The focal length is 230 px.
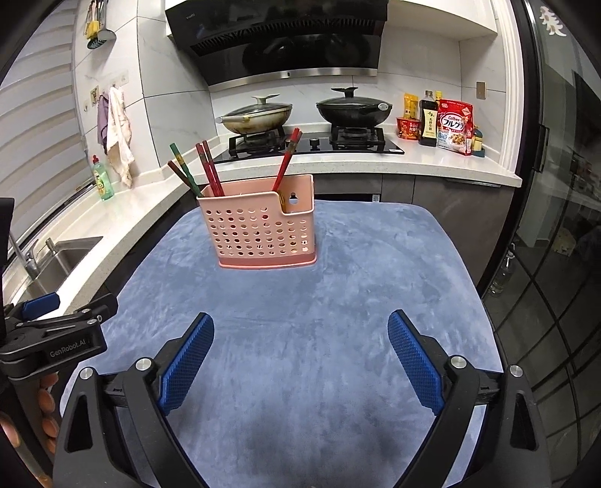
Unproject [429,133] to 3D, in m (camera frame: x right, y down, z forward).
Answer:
(0.573, -0.540, 0.838)

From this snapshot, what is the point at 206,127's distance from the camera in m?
1.063

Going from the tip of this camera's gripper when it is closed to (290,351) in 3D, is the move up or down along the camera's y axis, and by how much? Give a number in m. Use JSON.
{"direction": "down", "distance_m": 0.093}

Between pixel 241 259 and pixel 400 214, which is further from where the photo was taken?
pixel 400 214

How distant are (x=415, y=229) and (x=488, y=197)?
22.47 inches

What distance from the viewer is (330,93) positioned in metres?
1.020

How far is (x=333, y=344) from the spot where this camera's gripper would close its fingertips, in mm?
186

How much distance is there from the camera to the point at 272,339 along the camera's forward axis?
30.2cm

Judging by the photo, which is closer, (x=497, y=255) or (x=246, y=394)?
(x=246, y=394)

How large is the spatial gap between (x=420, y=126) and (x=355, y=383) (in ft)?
3.533

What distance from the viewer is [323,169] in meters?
0.715

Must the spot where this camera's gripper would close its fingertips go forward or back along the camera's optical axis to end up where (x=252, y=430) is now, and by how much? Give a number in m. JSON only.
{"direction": "forward", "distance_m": 0.073}

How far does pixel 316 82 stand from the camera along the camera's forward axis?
982 mm

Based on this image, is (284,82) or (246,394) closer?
(246,394)

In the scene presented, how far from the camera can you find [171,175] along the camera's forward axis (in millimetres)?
807

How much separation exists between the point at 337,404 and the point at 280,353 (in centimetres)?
10.0

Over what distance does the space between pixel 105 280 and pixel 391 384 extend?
60.0cm

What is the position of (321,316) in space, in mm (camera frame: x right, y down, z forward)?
(28, 92, 327)

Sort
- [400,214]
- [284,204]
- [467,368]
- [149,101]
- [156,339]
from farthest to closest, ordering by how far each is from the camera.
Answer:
[149,101], [400,214], [284,204], [156,339], [467,368]

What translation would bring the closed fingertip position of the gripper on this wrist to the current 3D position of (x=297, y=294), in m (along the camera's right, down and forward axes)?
(-0.009, 0.029, 0.234)

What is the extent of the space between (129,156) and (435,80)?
1538mm

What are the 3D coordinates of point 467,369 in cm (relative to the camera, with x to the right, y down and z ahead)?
(6.3, 4.5, 6.4)

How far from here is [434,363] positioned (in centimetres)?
7.2

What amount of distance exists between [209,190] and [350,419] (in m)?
0.410

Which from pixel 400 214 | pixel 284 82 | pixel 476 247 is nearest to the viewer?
pixel 400 214

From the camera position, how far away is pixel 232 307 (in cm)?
34.9

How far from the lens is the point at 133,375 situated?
0.061m
